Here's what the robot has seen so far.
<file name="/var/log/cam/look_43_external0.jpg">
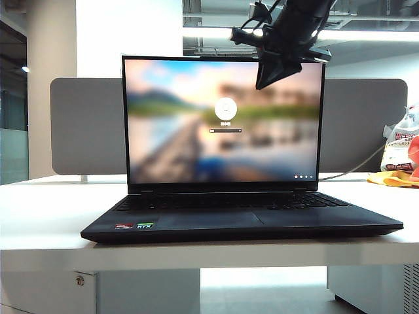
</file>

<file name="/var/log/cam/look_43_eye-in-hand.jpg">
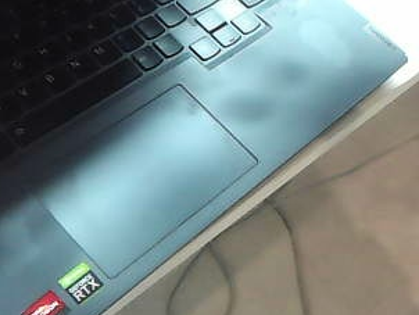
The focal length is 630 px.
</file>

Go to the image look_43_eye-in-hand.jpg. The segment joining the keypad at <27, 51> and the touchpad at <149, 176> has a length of 11.4 centimeters.
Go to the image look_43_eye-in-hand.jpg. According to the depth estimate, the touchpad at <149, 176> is 37.5 centimeters from the camera.
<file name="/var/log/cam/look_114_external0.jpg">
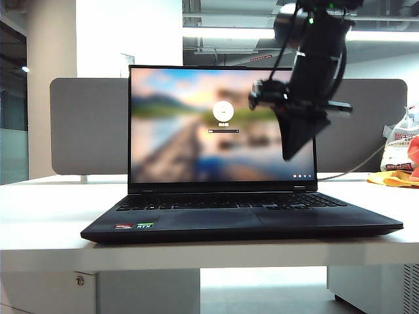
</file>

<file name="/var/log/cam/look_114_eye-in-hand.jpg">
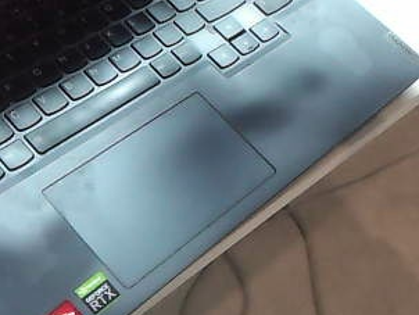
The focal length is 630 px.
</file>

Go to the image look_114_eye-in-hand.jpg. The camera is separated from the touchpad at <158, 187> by 37.1 centimeters.
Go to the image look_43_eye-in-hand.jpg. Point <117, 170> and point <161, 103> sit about 5.8 centimeters from each other.
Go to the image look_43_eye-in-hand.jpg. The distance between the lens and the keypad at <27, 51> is 40.3 centimeters.
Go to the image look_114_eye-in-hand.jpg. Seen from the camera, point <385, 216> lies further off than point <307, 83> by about 91.9 centimeters.
